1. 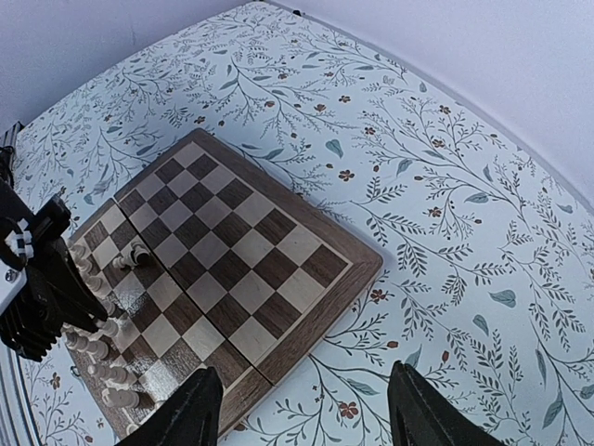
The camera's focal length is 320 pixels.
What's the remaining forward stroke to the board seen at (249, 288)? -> 156 mm
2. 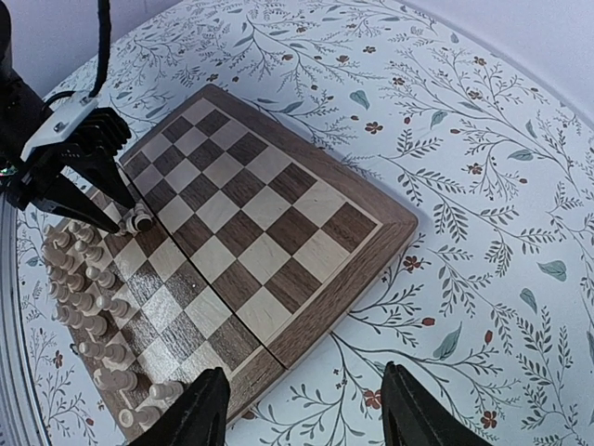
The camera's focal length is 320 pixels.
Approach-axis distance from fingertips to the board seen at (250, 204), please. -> 174 mm
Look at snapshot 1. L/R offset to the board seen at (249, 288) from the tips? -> Left 43 mm
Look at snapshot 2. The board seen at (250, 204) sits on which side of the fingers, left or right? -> Left
